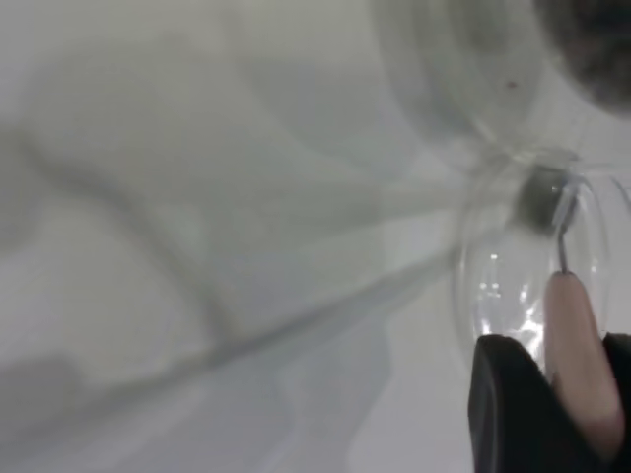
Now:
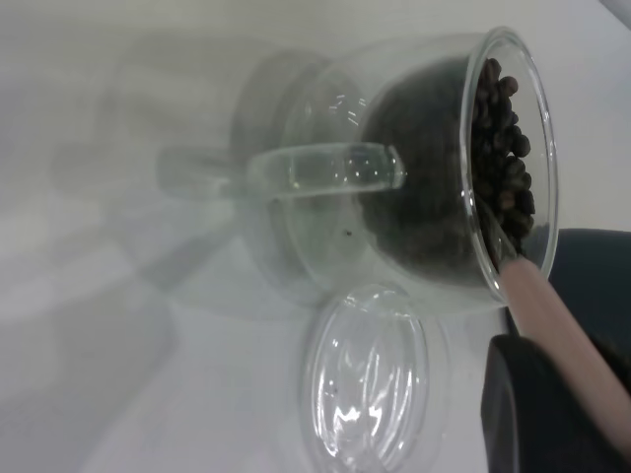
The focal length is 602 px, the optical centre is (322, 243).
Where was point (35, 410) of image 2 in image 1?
[141, 244]
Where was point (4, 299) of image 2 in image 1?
[88, 93]
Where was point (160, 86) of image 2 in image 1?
out of view
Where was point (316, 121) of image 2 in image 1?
out of view
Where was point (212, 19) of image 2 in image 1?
out of view
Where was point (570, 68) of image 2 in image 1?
out of view
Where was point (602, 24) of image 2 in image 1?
out of view
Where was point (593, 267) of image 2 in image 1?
out of view
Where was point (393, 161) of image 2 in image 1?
out of view
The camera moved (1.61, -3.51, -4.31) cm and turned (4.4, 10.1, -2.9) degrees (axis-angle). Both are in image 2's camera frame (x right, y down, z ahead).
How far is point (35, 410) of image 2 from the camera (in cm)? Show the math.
Match in image 1: (141, 244)
Lens distortion: small
Corrected for the turn = (141, 244) rotated by (-4.4, -10.1, 2.9) degrees = (16, 280)
Disparity in y = 280 - 410 = -130 px
Pixels from centre = 280 - 243 = 37 px
Depth = (focal length × move down - pixels from centre × move ahead) / disparity = (602 × (-3.51) - 37 × (-4.31)) / (-130) = (-2113.02 - (-159.47)) / (-130) = -1953.55 / (-130) = 15.0 cm
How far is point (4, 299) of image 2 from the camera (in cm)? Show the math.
Match in image 1: (88, 93)
Lens distortion: small
Corrected for the turn = (88, 93) rotated by (-4.4, -10.1, 2.9) degrees = (-31, 115)
Disparity in y = 115 - 299 = -184 px
Pixels from centre = 115 - 243 = -128 px
Depth = (focal length × move down - pixels from centre × move ahead) / disparity = (602 × (-3.51) - (-128) × (-4.31)) / (-184) = (-2113.02 - 551.68) / (-184) = -2664.7 / (-184) = 14.5 cm
